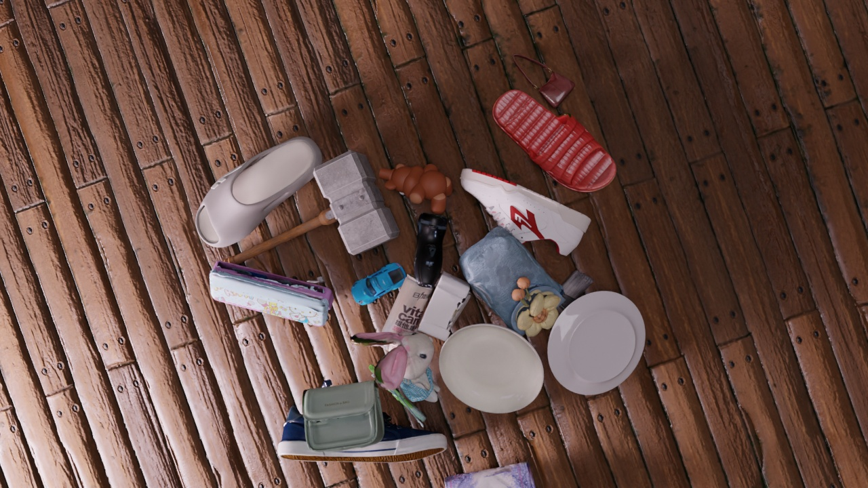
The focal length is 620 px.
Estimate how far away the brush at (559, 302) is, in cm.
111.0
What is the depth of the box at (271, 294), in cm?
109.1
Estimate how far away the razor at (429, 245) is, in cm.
107.7
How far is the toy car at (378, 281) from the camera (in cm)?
111.2
